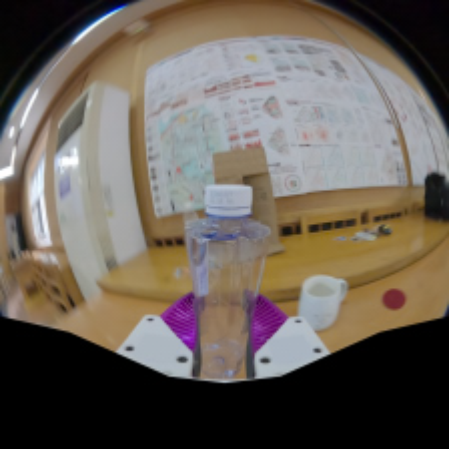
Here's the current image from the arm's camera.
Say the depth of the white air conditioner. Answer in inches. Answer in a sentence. It's about 26.5 inches away.
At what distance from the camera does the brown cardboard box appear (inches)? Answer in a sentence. It's 25.5 inches away.
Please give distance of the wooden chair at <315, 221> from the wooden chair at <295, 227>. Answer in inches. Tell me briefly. Around 4.4 inches, point to point.
